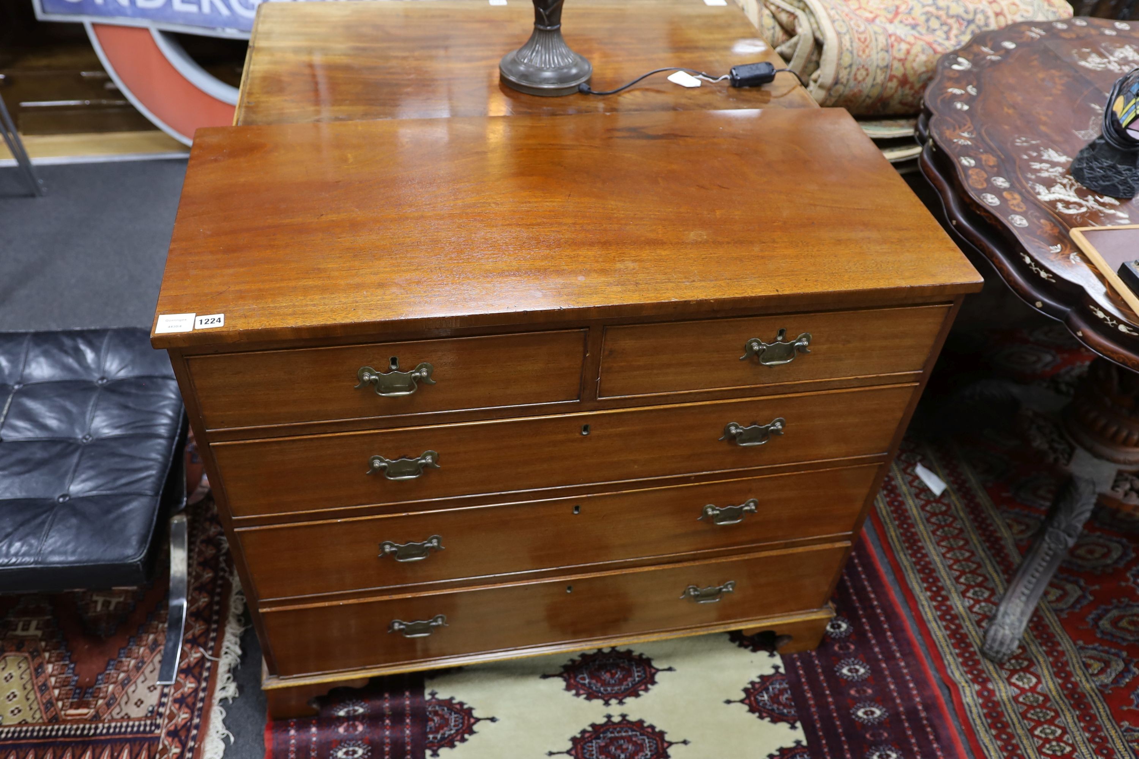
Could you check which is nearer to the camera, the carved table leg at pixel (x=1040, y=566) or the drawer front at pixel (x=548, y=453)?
the drawer front
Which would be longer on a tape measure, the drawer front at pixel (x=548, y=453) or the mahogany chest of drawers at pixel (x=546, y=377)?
the mahogany chest of drawers
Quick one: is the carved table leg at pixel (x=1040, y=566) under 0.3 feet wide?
yep
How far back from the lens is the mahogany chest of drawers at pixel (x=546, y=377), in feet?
~4.8 feet
